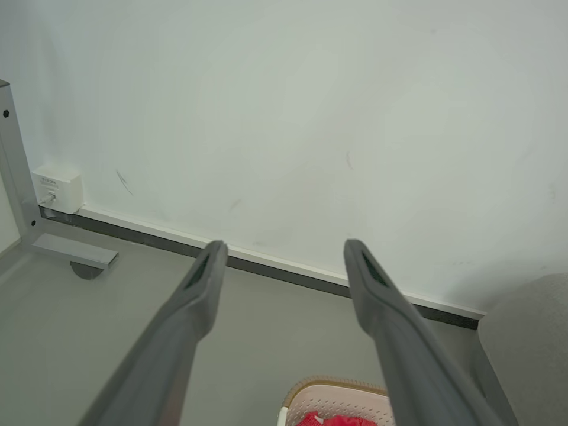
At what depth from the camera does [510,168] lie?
1.883 feet

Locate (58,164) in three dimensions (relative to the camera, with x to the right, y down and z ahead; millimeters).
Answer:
(-528, -115, 656)

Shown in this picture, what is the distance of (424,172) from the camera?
1.951 feet

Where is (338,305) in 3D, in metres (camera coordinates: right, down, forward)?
(0.146, 0.247, 0.761)

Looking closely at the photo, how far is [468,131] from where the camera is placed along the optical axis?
0.55 meters

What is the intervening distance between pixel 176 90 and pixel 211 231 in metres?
0.33

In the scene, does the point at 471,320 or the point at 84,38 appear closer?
the point at 84,38

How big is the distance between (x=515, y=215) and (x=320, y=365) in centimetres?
53.3

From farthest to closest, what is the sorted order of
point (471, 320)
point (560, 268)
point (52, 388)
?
point (471, 320) > point (560, 268) > point (52, 388)

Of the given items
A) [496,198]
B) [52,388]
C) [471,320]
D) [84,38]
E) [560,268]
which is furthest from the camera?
[471,320]

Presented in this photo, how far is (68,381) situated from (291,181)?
1.801 ft

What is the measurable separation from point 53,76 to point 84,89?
0.07 metres

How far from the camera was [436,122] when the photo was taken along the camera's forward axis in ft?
1.78

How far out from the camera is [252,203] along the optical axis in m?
0.67

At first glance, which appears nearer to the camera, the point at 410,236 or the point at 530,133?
the point at 530,133

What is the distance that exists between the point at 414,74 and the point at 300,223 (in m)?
0.37

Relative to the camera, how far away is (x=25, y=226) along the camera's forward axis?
1.804 feet

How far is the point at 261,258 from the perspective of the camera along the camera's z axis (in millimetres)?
741

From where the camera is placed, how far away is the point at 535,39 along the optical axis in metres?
0.46

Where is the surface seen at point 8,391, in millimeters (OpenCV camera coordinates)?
(-440, 286, 416)

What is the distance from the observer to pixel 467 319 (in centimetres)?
79.3

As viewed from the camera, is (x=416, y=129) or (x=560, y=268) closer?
(x=416, y=129)

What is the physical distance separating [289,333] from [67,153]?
65.3cm
